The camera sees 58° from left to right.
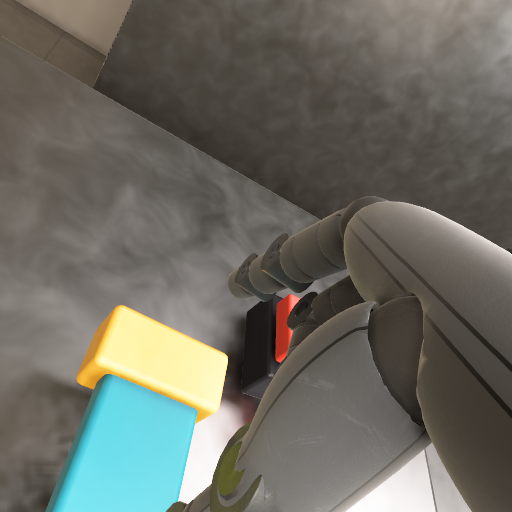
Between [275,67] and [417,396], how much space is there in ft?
4.059

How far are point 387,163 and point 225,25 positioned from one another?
627 mm

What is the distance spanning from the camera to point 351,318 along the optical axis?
0.090 meters

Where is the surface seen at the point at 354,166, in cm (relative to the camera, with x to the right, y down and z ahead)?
(30.8, -28.0, 142.8)

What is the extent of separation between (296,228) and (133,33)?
83.7 centimetres

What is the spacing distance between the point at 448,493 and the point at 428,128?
1015 mm

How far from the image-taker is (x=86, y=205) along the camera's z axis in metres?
0.427

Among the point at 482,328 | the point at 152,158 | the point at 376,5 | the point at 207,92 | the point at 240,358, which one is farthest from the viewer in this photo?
the point at 207,92

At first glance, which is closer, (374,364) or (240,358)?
(374,364)

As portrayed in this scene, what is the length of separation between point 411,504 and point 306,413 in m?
0.466

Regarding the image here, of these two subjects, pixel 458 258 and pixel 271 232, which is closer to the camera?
pixel 458 258

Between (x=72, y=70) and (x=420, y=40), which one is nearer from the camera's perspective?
(x=420, y=40)

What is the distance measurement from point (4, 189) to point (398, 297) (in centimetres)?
38.6

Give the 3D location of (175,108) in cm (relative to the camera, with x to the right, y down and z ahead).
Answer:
(-23.0, -42.1, 130.6)

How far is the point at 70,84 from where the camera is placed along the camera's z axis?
501mm

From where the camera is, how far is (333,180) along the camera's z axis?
1.474 metres

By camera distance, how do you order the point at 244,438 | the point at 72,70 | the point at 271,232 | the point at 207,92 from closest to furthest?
the point at 244,438, the point at 271,232, the point at 207,92, the point at 72,70

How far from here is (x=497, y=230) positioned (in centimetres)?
160.5

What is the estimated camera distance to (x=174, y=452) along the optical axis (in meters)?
0.265

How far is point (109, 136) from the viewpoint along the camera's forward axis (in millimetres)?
494

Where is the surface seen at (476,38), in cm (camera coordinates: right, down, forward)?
(54.0, -53.3, 112.0)

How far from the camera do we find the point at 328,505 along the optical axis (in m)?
0.090

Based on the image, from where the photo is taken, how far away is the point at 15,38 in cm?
177.8
